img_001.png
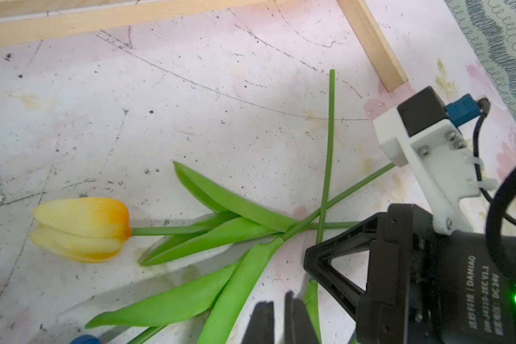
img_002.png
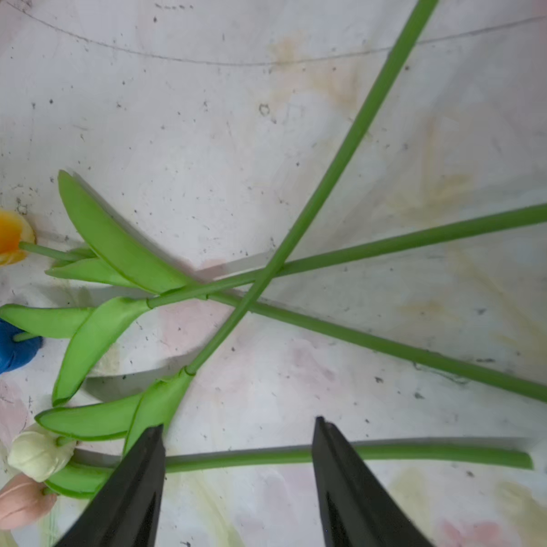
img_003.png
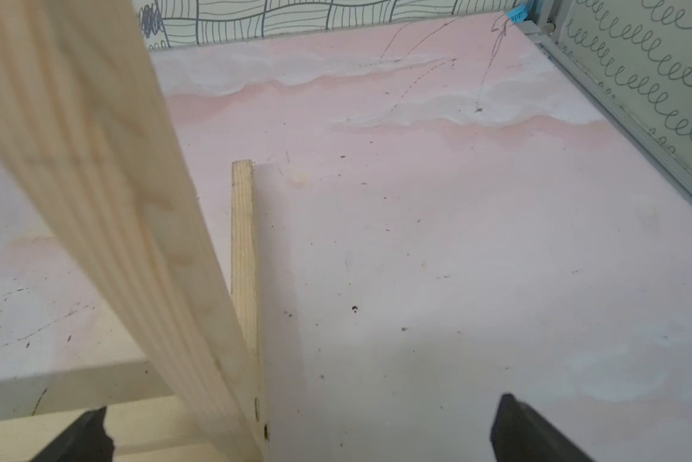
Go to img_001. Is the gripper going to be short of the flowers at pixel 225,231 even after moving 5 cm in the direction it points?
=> Yes
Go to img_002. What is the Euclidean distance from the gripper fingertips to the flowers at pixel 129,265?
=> 9.7 cm
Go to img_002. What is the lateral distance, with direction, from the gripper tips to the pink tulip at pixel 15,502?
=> Left: 15.9 cm
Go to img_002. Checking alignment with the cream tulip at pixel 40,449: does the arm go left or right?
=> Left
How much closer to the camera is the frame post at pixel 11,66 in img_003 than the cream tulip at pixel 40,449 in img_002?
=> 16.1 cm
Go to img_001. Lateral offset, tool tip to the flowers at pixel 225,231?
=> Left: 3.6 cm
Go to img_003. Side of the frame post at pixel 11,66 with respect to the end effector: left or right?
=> Left
